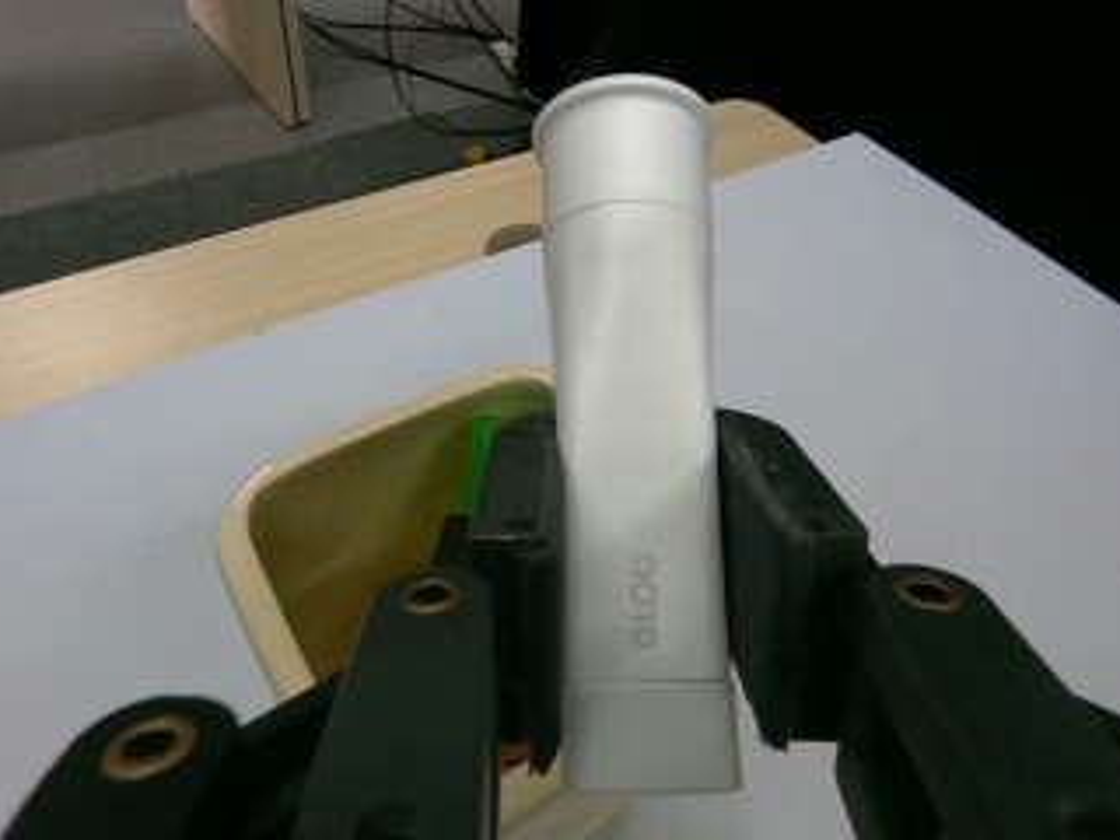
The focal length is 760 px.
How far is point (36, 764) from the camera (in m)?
0.21
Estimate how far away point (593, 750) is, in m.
0.08
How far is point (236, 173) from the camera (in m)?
1.48
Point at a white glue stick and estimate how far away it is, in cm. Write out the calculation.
Pixel: (638, 726)
Edge pixels: (620, 78), (651, 792)
Size in pixels = sqrt((651 - 620)^2 + (792 - 78)^2) = 715 px
True size ≈ 8.4 cm
Depth = focal length * true size / size in pixels = 760 * 8.4 / 715 = 8.9 cm
